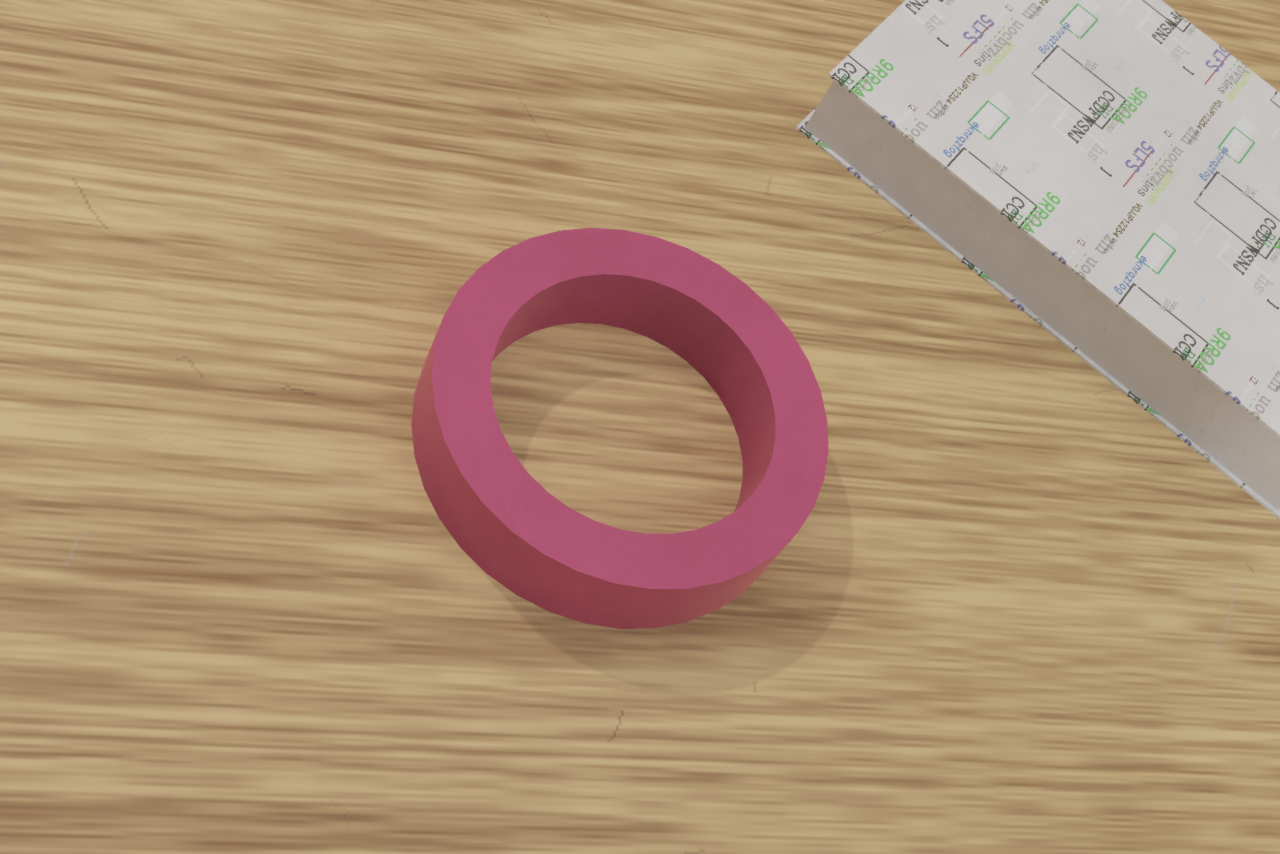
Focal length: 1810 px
In this picture, how far from the camera is the spot at pixel (1068, 83)?
Answer:
56.8 centimetres.
How far does the camera sit from the spot at pixel (132, 158)?
Answer:
Around 47.6 centimetres.
I'm trying to figure out if the spot at pixel (480, 459) or the spot at pixel (1249, 699) is closer to the camera. Which?
Answer:
Closer: the spot at pixel (480, 459)
What depth would a depth sensor at the camera report for the spot at pixel (531, 492)?
Answer:
Somewhere near 43.6 centimetres.
Measure the spot at pixel (132, 158) to the spot at pixel (567, 258), straight line.
Answer:
They're about 11.7 centimetres apart.
distance from camera to the spot at pixel (567, 258)?
Answer:
Somewhere near 47.5 centimetres.
